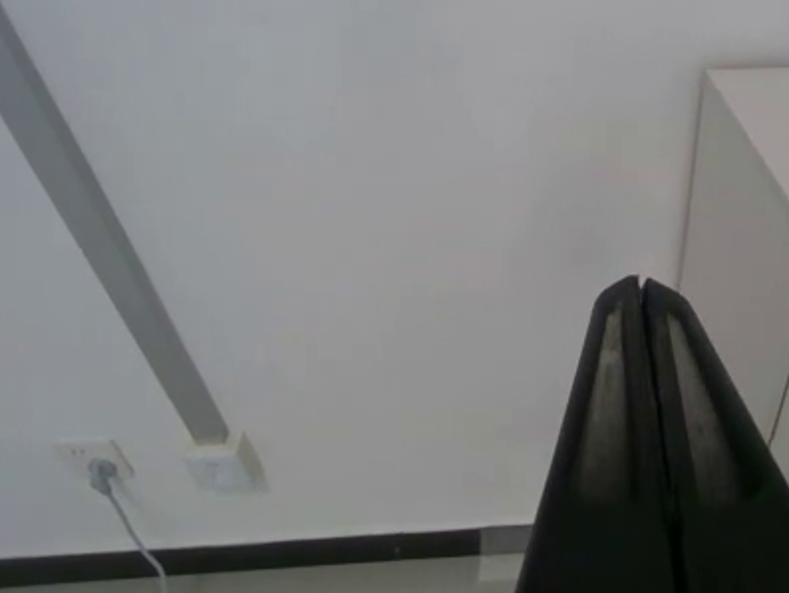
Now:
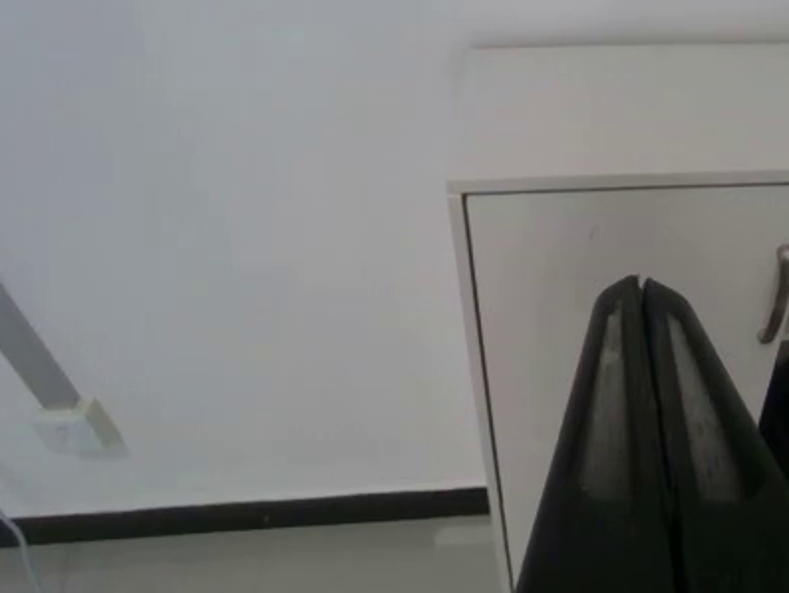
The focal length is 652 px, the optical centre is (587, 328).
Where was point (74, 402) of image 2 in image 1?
[224, 438]
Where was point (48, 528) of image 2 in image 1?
[184, 559]
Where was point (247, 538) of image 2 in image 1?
[379, 570]
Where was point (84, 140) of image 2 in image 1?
[282, 170]
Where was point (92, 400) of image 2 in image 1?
[241, 436]
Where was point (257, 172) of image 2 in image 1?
[455, 201]
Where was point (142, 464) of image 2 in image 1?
[282, 497]
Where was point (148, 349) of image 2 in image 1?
[309, 383]
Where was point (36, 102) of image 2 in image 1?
[240, 132]
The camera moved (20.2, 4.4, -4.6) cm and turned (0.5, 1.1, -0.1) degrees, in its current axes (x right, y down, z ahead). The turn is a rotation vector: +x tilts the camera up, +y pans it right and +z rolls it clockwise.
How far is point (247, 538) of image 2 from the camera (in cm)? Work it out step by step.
In image 1: (379, 570)
Lens distortion: small
Corrected for the turn = (379, 570) rotated by (-0.5, -1.1, 0.1) degrees = (364, 578)
Shift in x = 364 - 247 = 117 px
Pixels from centre = 364 - 587 = -223 px
Depth = (focal length · move right - pixels from centre · move ahead) / shift = (652 · 20.2 - (-223) · (-4.6)) / 117 = (13170.4 - 1025.8) / 117 = 12144.6 / 117 = 103.8 cm
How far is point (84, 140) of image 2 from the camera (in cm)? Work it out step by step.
In image 1: (282, 170)
Lens distortion: small
Corrected for the turn = (282, 170) rotated by (-0.5, -1.1, 0.1) degrees = (268, 174)
Shift in x = 268 - 84 = 184 px
Pixels from centre = 268 - 587 = -319 px
Depth = (focal length · move right - pixels from centre · move ahead) / shift = (652 · 20.2 - (-319) · (-4.6)) / 184 = (13170.4 - 1467.4) / 184 = 11703 / 184 = 63.6 cm
